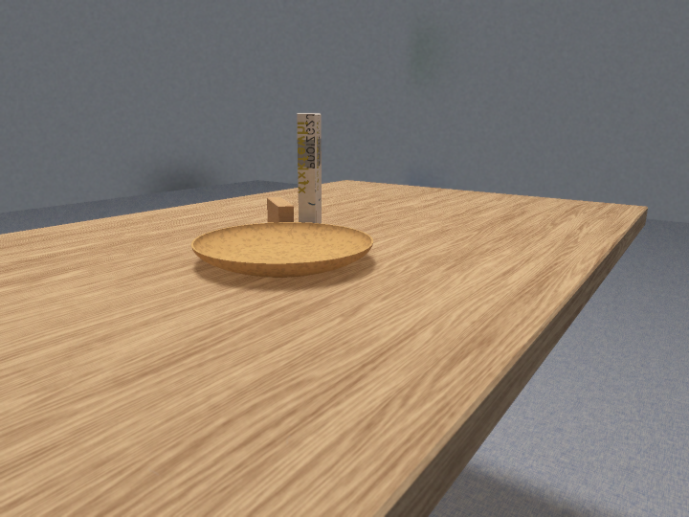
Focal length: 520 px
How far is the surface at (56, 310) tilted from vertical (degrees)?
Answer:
90°
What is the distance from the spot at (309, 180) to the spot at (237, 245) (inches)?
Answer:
4 in
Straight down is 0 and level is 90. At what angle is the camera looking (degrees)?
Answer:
75°
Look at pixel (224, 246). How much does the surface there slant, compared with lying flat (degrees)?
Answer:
27°
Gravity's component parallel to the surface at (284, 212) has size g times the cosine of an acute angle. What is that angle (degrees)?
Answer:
0°
